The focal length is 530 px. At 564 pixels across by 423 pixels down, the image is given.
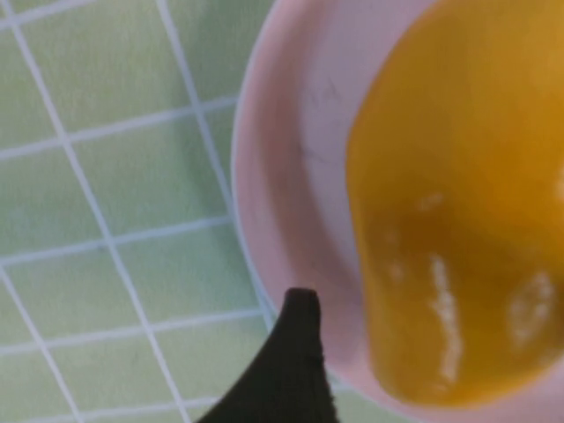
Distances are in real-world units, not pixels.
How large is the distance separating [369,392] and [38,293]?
0.13 metres

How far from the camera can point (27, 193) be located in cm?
19.1

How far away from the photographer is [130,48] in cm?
16.5

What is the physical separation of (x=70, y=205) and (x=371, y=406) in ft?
0.44

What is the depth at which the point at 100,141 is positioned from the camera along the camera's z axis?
0.586 ft

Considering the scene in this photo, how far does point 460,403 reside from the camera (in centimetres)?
14.2

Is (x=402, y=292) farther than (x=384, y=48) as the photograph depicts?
No

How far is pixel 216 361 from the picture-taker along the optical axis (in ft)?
0.68

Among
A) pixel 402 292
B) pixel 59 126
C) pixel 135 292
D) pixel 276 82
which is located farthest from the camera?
pixel 135 292

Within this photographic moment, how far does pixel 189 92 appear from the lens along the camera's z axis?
0.549 feet

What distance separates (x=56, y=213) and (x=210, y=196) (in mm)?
58

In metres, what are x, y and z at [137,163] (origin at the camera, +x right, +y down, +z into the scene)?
(-0.047, -0.019, 0.180)

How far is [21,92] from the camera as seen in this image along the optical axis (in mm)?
176

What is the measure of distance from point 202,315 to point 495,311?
11.1 cm

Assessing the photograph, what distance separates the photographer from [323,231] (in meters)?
0.18

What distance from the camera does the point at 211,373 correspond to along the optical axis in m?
0.21

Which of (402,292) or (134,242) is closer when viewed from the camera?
(402,292)

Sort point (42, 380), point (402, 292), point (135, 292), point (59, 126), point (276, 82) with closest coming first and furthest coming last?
point (402, 292)
point (276, 82)
point (59, 126)
point (135, 292)
point (42, 380)

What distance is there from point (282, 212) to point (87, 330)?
0.321ft

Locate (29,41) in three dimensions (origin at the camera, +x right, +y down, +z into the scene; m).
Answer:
(-0.078, -0.056, 0.169)

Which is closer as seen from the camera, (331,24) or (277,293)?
(331,24)

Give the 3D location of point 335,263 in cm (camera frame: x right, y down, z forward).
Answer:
(1.9, 1.5, 18.1)
